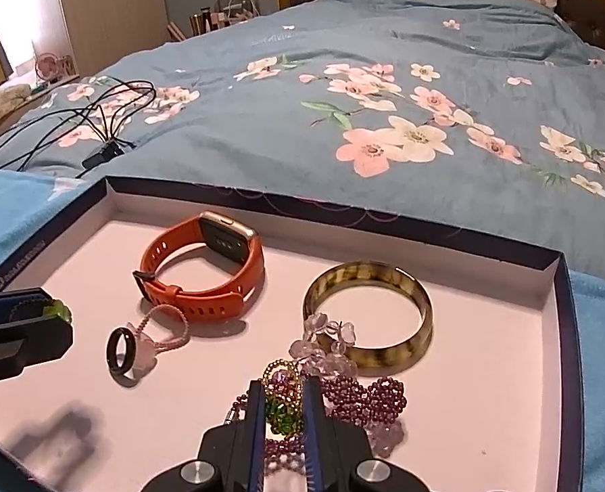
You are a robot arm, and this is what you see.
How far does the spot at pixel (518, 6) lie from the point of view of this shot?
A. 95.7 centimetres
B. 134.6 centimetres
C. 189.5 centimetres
B
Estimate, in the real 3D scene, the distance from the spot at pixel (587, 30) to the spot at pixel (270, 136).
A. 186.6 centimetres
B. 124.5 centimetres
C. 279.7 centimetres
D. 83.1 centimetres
A
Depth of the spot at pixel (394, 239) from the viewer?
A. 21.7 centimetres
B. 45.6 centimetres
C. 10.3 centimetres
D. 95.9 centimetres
A
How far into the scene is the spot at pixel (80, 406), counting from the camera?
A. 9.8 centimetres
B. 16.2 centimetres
B
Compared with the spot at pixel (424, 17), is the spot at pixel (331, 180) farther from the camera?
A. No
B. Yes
A
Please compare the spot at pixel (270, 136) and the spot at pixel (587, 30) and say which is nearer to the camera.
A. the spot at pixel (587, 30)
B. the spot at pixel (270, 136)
B
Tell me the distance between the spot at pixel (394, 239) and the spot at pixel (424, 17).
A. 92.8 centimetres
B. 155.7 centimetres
B
